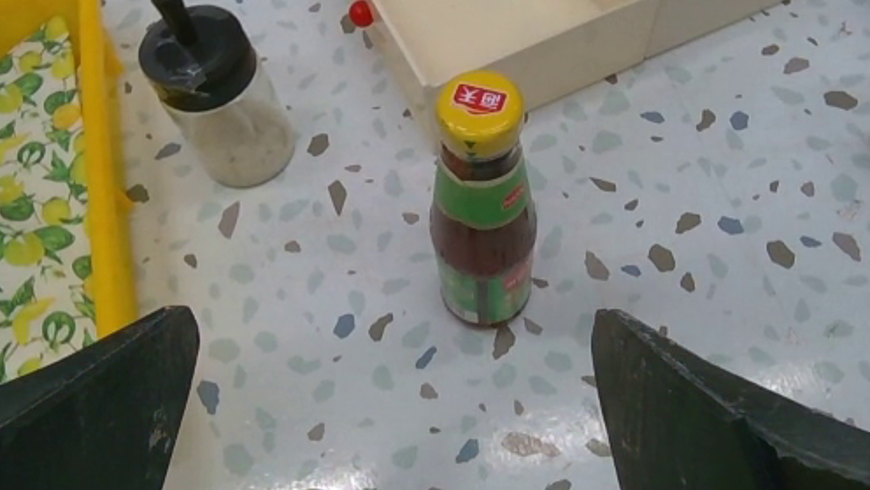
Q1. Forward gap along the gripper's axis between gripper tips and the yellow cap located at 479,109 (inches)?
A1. 4.5

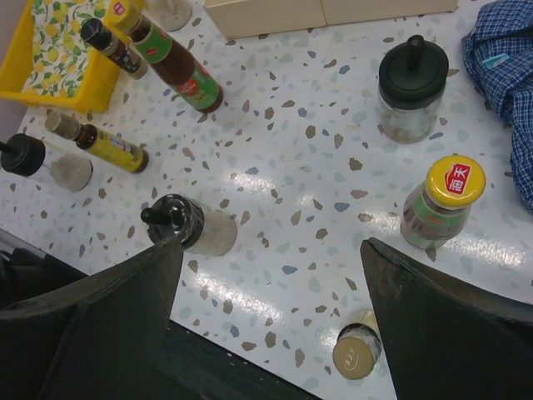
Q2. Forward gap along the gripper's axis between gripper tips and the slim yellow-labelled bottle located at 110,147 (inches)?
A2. 10.8

